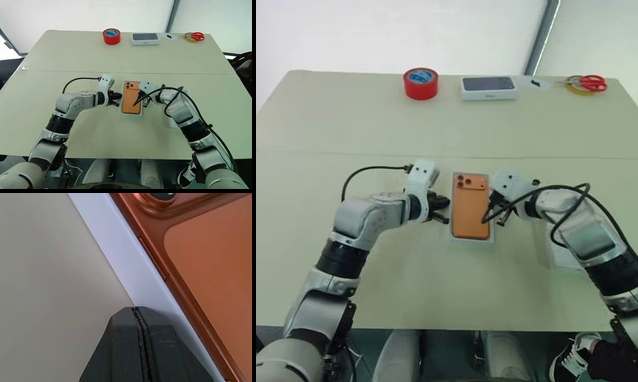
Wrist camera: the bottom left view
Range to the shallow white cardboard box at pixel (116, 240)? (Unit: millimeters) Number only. 100
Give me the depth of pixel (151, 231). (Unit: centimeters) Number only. 9.4
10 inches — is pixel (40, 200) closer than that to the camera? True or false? True.
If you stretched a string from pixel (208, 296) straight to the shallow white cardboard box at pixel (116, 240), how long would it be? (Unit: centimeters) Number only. 3.7
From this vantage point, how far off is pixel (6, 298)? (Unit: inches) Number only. 3.7
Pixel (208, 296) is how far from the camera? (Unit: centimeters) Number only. 9.2
